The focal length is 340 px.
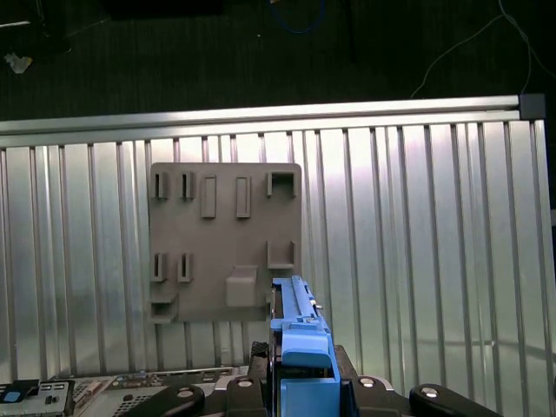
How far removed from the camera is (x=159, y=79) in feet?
4.186

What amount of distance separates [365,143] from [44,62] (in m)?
1.332

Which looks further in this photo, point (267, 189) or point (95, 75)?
point (95, 75)

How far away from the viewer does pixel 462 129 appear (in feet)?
1.621

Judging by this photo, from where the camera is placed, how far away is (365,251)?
487 millimetres

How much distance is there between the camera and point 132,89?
127.0cm

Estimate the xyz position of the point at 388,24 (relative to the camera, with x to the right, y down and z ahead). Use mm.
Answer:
(431, -735, 1329)

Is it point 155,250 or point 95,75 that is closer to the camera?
point 155,250

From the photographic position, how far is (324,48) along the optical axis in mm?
1310

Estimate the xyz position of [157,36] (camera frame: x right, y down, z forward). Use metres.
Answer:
(-0.453, -0.662, 1.280)

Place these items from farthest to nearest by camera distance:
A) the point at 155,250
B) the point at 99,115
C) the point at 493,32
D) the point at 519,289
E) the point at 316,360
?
the point at 493,32
the point at 99,115
the point at 519,289
the point at 155,250
the point at 316,360

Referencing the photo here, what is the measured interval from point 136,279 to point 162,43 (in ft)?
3.651

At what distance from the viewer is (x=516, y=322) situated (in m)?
0.496

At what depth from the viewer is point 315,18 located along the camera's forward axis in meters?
1.311

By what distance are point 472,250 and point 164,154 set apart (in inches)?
18.10

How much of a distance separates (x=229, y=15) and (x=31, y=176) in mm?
1096

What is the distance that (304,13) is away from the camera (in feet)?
4.297
